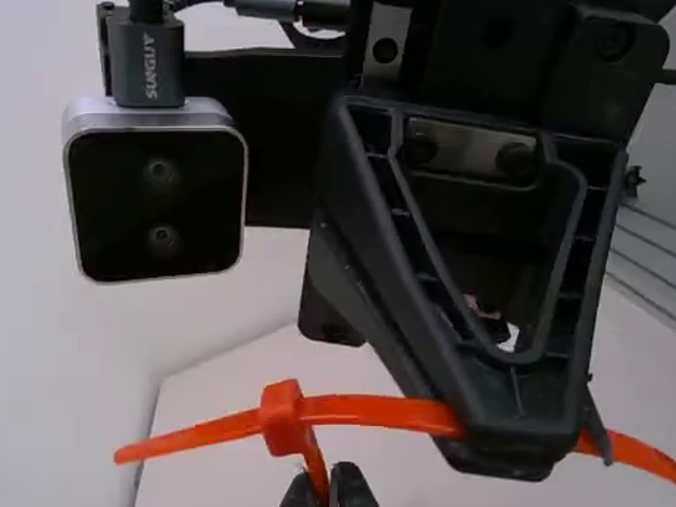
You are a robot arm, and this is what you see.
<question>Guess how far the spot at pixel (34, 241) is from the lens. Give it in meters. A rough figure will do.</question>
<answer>Somewhere near 0.82 meters.</answer>
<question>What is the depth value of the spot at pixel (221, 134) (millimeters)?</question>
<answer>Around 136 millimeters.</answer>
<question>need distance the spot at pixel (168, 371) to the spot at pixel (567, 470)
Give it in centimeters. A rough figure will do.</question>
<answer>Around 70 centimeters.</answer>
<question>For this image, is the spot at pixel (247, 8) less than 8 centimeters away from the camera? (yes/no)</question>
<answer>no</answer>
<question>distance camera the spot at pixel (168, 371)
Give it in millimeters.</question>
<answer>The camera is 995 millimeters from the spot at pixel (168, 371).</answer>
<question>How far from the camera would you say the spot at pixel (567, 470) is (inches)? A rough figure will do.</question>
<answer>Its depth is about 20 inches.</answer>
